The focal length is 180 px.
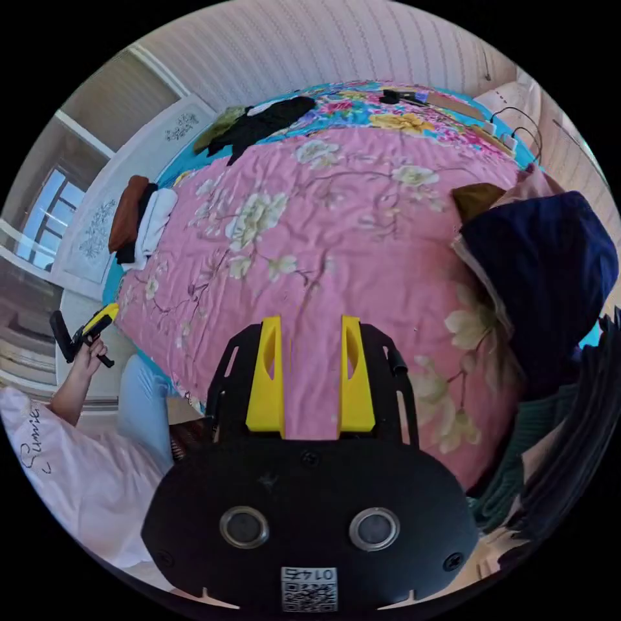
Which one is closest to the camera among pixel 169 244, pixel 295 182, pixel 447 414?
pixel 447 414

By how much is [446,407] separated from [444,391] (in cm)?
2.1

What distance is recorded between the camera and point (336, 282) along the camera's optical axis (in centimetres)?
23.8

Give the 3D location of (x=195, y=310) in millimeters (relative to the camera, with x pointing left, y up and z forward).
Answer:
(236, 12, 317)

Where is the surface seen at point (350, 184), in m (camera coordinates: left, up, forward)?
(-0.067, 0.237, 0.269)

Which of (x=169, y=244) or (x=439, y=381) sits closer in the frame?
(x=439, y=381)

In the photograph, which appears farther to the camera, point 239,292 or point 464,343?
point 239,292

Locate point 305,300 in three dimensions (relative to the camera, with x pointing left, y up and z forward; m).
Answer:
(0.011, 0.022, 0.244)

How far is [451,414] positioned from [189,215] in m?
0.75

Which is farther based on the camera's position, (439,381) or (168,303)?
(168,303)

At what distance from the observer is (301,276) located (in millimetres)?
255

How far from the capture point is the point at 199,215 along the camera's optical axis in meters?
0.41

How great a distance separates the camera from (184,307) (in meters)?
0.33

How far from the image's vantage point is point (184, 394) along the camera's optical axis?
0.29 metres

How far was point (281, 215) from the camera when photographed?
30.3 centimetres

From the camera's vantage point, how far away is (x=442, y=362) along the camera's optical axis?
7.01 inches

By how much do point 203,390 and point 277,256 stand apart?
26.7 cm

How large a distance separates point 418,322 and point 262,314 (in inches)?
8.33

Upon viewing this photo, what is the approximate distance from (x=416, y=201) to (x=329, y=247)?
0.558ft

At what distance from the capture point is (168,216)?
1.536ft

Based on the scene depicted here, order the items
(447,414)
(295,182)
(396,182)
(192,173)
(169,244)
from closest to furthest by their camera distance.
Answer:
(447,414)
(396,182)
(295,182)
(169,244)
(192,173)

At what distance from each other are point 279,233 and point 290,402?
0.27 meters

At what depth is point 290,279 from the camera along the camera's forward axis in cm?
25.8
